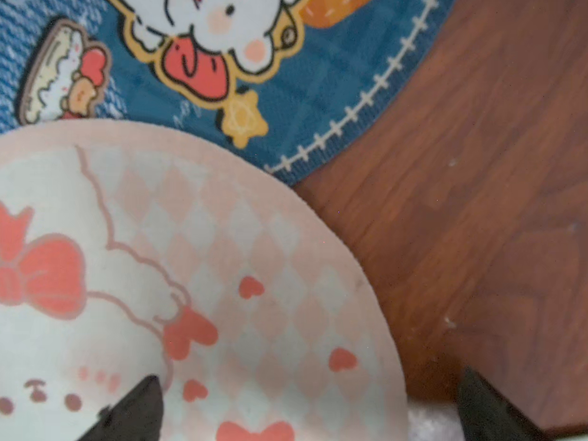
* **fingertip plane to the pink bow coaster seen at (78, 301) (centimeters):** 1.5
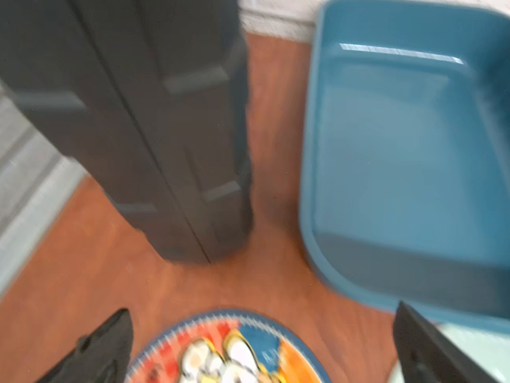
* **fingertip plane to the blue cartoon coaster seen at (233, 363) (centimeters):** 5.2
